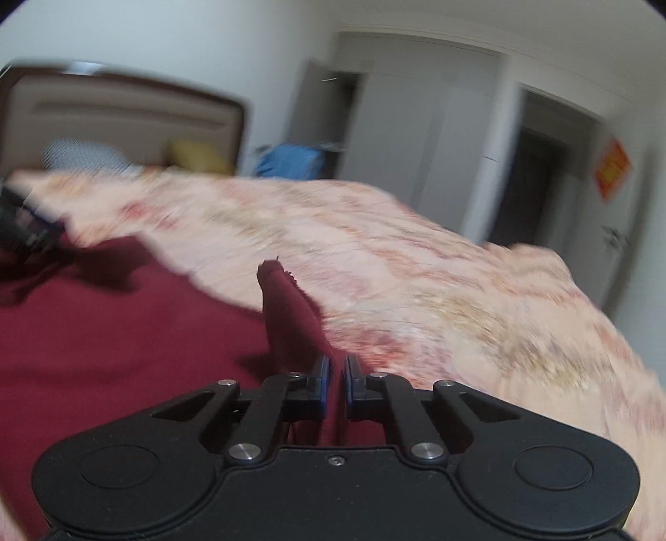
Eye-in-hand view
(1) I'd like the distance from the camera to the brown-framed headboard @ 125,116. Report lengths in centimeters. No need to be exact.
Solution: About 123 cm.
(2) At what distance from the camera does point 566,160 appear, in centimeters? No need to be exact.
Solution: About 304 cm.
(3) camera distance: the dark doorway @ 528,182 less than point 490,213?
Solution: No.
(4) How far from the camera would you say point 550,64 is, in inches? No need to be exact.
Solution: About 72 in.
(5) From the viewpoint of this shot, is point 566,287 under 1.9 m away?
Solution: Yes.
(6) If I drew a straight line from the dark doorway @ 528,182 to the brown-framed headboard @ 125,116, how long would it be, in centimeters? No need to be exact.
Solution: About 439 cm.
